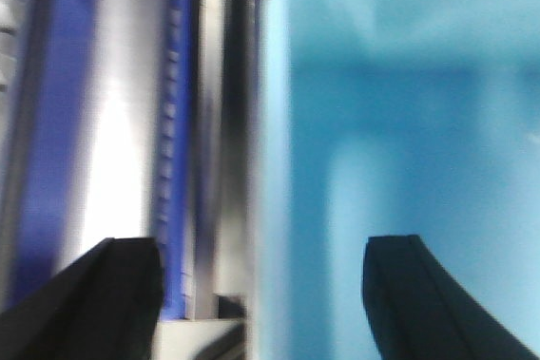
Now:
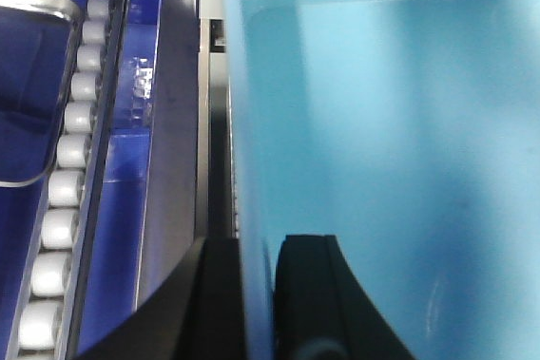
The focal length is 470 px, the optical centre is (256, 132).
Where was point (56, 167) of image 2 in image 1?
out of view
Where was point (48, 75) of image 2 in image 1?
out of view
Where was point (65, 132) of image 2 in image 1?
out of view
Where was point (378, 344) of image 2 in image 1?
on the gripper
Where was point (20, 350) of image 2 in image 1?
out of view
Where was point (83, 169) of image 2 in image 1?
[6, 26]
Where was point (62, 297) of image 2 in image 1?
out of view
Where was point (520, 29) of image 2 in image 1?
out of view
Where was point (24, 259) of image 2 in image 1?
out of view
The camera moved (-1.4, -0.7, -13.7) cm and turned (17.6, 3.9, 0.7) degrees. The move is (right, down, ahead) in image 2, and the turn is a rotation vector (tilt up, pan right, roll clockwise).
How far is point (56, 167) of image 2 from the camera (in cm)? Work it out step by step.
In image 1: out of view, so can't triangulate
Depth: about 40.1 cm
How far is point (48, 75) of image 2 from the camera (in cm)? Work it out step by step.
In image 1: out of view, so can't triangulate
Depth: about 46.5 cm
